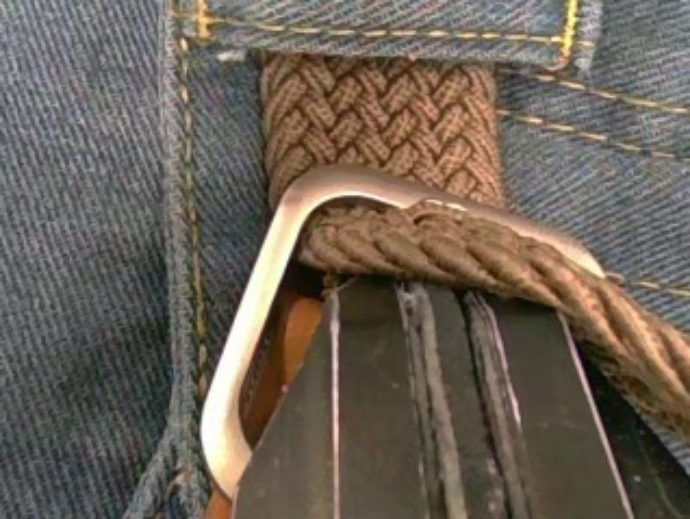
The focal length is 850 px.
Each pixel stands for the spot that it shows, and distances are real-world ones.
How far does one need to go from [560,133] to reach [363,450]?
2.74 inches

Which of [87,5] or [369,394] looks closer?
[369,394]

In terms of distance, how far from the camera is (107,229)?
0.108m

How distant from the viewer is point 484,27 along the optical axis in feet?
0.356

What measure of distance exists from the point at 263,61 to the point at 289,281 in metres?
0.033

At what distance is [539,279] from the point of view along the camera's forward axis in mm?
74

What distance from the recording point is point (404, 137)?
10.7 centimetres

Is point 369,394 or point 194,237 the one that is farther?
point 194,237

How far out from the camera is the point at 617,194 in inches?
4.60

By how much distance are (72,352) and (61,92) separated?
0.034 m

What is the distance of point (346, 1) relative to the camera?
108 millimetres

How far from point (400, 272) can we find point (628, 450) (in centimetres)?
2.6

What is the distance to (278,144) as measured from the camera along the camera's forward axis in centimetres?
10.9

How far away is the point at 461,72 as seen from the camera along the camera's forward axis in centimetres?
11.0

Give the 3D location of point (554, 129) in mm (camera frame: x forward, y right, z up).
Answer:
(117, 29, 18)

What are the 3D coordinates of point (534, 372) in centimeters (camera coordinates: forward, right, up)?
(6.7, 1.5, -0.9)

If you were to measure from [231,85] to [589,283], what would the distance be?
0.190 feet

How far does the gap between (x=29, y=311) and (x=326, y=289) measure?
0.040m

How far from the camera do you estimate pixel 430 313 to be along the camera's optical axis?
74 mm

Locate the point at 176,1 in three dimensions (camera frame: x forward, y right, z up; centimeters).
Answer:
(10.9, -2.1, 3.3)

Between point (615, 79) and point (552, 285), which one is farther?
point (615, 79)
